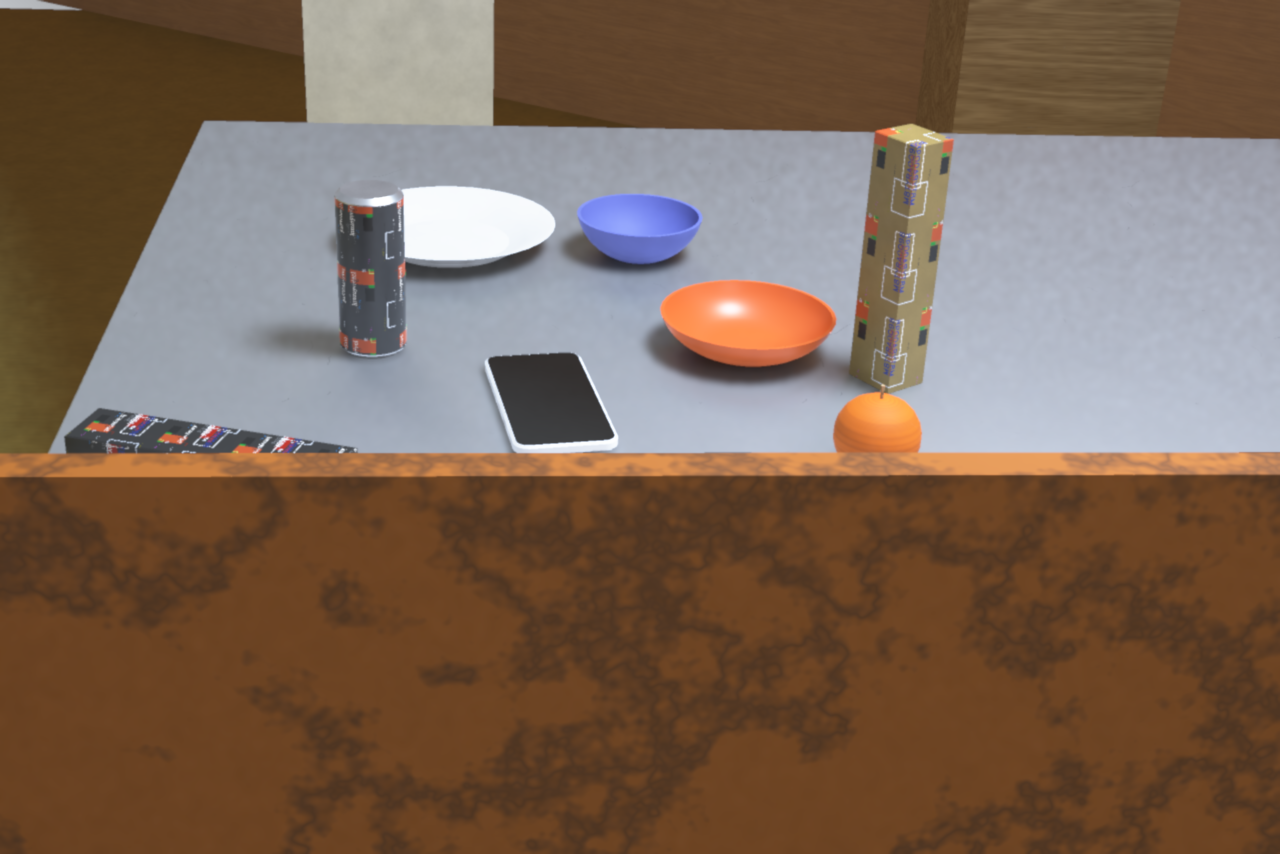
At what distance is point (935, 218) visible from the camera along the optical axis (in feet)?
4.318

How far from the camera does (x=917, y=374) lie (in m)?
1.376

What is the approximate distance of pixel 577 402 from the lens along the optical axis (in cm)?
130.8

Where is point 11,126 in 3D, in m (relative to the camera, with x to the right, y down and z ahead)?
(-1.599, -0.765, 4.411)

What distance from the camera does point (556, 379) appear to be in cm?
134.3

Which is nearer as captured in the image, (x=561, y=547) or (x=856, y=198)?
(x=561, y=547)

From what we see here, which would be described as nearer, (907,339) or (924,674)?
(924,674)

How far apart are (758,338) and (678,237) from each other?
0.546 feet

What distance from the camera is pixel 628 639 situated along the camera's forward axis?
28.96 inches

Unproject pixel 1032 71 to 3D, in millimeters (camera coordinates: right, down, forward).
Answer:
(876, -793, 3868)

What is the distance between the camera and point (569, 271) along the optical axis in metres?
1.567

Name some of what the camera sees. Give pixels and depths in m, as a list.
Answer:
- box (900, 256): 1.314 m
- can (371, 268): 1.342 m

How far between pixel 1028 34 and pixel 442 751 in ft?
11.060

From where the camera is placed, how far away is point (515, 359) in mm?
1372

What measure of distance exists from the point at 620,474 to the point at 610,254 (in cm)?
89.6

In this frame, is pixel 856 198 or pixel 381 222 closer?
pixel 381 222

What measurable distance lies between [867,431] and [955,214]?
61.0cm

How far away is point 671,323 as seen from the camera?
139.0cm
